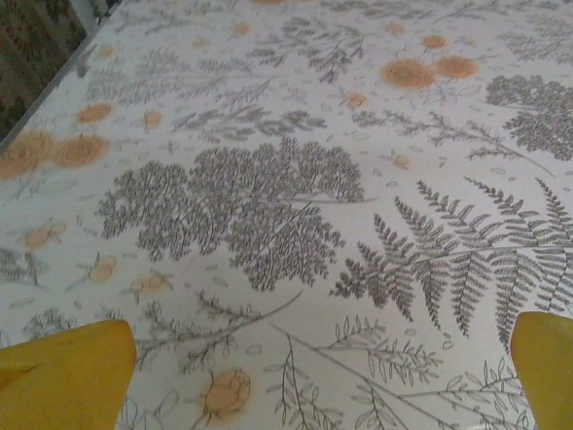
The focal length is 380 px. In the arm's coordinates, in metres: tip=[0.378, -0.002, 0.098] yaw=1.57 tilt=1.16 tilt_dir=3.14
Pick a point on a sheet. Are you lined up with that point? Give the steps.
Sheet: pixel (321, 191)
Going straight down, the gripper lands at: (322, 408)
Gap right in the picture ≈ 0.001 m
Gap up in the picture ≈ 0.116 m
Picture right, in the arm's axes = (cos(yaw), sin(yaw)) = (cos(1.57), sin(1.57)) = (0.001, 1.000)
Picture up, in the arm's axes = (-sin(yaw), cos(yaw)) = (-1.000, 0.001)
Move = gap right × picture right + gap up × picture up = 0.001 × (0.001, 1.000) + 0.116 × (-1.000, 0.001) = (-0.116, 0.001) m
Target = tip + move = (0.378, -0.002) + (-0.116, 0.001) = (0.262, -0.001) m
Length of the move = √((-0.116)² + 0.001²) = 0.116 m
Lined up (within 0.02 m)? 0.116 ≥ 0.02, so no
